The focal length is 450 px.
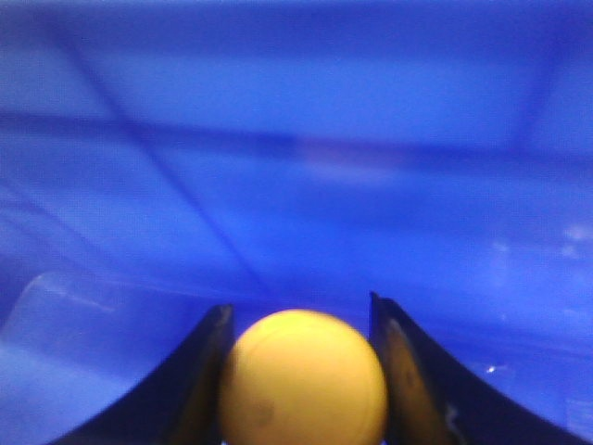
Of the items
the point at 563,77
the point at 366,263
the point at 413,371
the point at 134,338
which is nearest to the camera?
the point at 563,77

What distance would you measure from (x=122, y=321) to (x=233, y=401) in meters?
0.123

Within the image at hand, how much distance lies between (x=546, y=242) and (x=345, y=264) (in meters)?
0.049

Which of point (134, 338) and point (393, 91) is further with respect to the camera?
point (134, 338)

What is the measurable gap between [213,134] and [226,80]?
0.015 m

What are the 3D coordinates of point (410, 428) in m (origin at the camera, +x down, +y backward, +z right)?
(0.040, -0.084, 0.020)

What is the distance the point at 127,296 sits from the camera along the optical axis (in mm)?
201

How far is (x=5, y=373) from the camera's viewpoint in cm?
19.8

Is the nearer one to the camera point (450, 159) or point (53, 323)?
point (450, 159)

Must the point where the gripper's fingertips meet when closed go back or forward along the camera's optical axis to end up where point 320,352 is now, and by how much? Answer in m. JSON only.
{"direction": "back", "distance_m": 0.020}

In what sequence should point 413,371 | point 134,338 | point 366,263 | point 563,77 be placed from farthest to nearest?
point 134,338 → point 366,263 → point 413,371 → point 563,77

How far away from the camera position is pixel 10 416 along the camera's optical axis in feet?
0.623

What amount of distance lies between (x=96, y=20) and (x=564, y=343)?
0.488 feet

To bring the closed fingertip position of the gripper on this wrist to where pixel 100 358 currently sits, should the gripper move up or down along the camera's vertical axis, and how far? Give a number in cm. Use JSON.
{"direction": "down", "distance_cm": 2.9}

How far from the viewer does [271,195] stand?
0.094 m

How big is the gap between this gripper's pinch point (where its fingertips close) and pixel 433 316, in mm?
49

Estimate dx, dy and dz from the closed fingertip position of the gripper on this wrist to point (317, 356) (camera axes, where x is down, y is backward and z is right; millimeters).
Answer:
(-1, 20, 3)

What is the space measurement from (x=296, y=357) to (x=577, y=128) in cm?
6.7

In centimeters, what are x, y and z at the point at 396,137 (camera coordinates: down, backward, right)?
(-1.1, -6.8, 1.4)

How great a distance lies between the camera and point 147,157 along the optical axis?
90 millimetres

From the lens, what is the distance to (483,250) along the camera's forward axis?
0.096 metres

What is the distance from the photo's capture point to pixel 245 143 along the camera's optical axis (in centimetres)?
7.9

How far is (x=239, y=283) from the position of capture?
160mm

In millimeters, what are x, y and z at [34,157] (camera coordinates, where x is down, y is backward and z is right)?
(-12, -102, -59)

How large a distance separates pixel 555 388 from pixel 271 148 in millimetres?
141

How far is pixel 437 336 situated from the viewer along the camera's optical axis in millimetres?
163

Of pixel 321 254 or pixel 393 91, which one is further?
pixel 321 254
